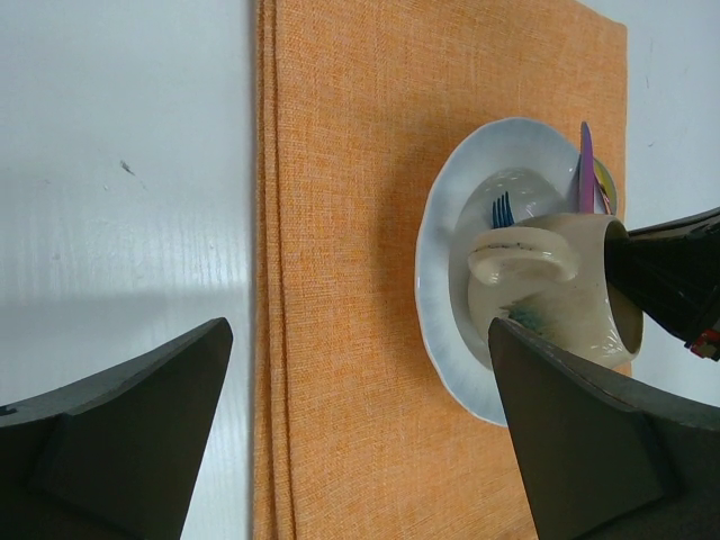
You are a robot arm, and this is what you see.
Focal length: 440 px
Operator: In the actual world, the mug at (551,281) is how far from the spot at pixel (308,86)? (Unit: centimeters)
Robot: 17
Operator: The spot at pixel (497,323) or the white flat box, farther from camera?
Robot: white flat box not visible
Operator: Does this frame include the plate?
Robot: yes
